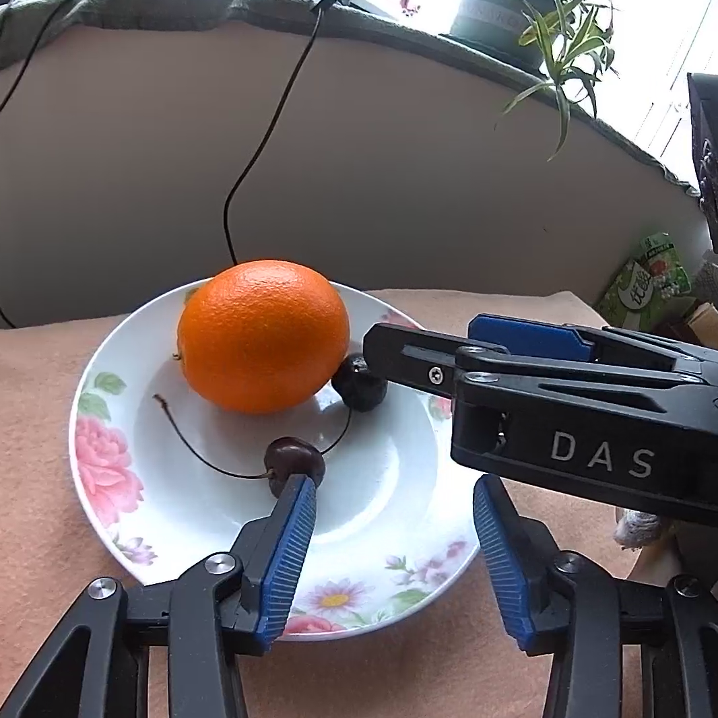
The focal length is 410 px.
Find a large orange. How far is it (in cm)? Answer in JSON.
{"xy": [266, 333], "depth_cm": 14.6}
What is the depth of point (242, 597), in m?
0.07
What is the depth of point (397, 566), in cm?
13.6
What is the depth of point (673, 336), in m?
0.65
